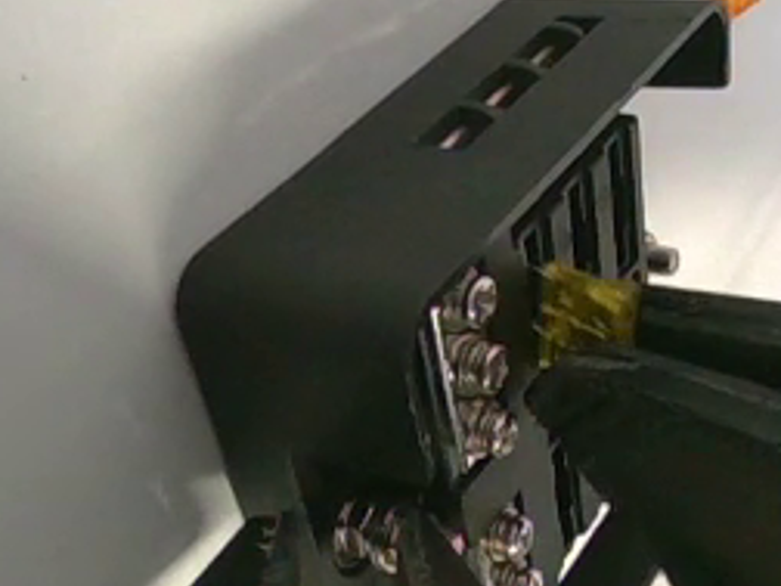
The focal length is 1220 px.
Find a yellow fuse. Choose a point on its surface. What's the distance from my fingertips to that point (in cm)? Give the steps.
Where the fingertips would meet: at (293, 529), depth ~ 15.0 cm
Yellow fuse: at (581, 314), depth ~ 16.0 cm
Ahead = object depth - fingertip depth = 16.0 - 15.0 = 1.0 cm
Right of the fingertips ~ 3.7 cm
Down from the fingertips ~ -2.7 cm
Straight-line distance = sqrt(ahead**2 + right**2 + down**2) = sqrt(1.0**2 + 3.7**2 + (-2.7)**2) = 4.7 cm
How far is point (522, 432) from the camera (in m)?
0.162
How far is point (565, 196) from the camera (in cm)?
15.8
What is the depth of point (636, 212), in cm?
17.8
